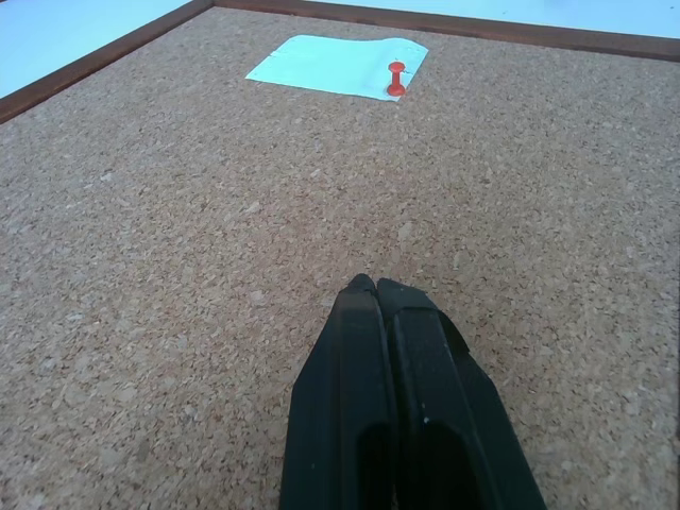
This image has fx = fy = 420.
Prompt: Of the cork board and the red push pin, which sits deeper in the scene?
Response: the red push pin

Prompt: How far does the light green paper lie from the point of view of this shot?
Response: 20.1 cm

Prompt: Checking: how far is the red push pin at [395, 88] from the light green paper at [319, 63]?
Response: 4.7 cm

